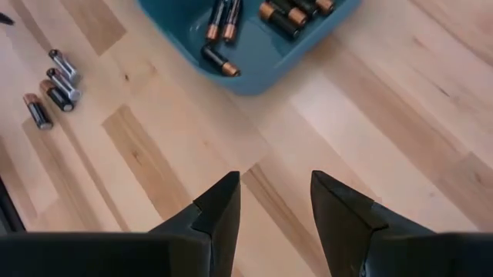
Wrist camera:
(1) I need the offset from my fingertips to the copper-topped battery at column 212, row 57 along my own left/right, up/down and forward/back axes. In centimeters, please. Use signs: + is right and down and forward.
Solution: (-4.9, -4.7, 17.8)
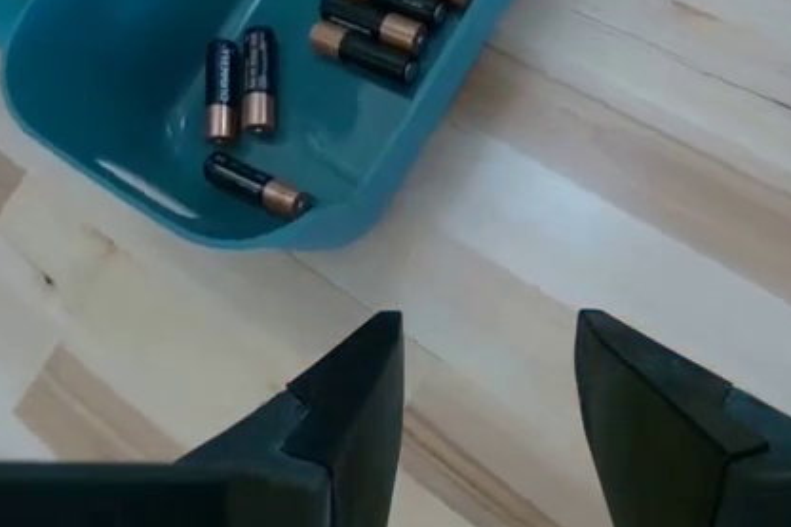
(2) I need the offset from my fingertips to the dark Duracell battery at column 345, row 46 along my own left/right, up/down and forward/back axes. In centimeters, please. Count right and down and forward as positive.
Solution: (-4.6, -4.0, 18.0)
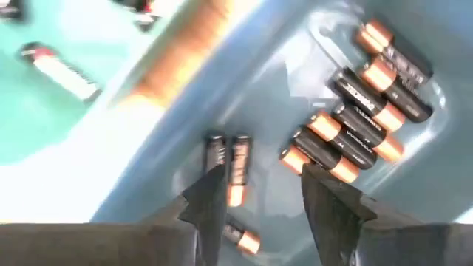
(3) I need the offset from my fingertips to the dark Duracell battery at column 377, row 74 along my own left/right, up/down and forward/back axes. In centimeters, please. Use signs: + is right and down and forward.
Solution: (6.5, -4.1, 3.9)
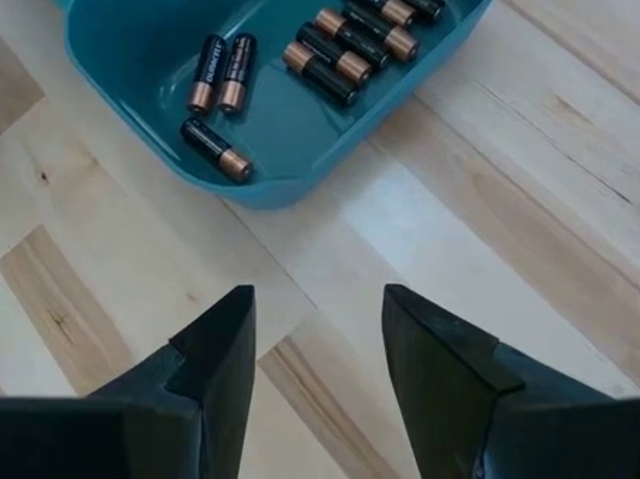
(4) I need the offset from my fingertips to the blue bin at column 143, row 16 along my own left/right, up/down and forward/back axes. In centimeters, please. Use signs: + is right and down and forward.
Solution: (-8.1, -7.8, 17.5)
